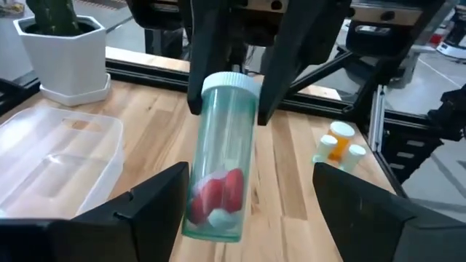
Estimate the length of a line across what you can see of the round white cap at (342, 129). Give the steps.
True size ≈ 4.4 cm
Edge pixels: (331, 125), (353, 133)
Apparent size = √((353 − 331)² + (133 − 125)²) = 23 px
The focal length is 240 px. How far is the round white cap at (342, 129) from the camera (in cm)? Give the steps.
Depth = focal length × true size ÷ apparent size = 240 × 4.4 ÷ 23 = 45.9 cm
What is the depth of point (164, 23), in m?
0.165
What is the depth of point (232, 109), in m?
0.096
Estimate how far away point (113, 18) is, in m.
3.357
